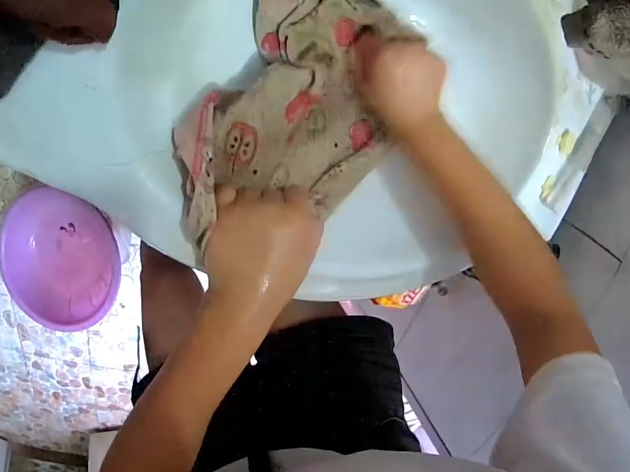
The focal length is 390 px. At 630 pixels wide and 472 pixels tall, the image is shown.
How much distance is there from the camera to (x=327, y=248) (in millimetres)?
387

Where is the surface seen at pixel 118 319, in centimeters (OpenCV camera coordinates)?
(-66.9, 29.8, 119.9)

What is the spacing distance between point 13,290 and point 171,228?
794 millimetres

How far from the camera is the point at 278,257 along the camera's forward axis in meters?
0.28

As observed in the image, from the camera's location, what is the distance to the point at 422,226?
370mm

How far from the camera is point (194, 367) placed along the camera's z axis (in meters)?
0.26

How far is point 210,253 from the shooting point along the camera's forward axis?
0.26m

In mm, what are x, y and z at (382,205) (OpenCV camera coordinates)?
(65, -30, 376)

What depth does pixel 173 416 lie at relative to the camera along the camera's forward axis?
259 mm

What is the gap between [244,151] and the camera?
29.2 cm

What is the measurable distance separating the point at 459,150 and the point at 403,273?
5.38 inches

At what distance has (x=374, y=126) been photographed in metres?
0.37

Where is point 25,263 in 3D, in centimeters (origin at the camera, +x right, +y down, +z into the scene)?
(-70.2, 8.4, 75.6)

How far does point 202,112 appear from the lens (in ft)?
0.87
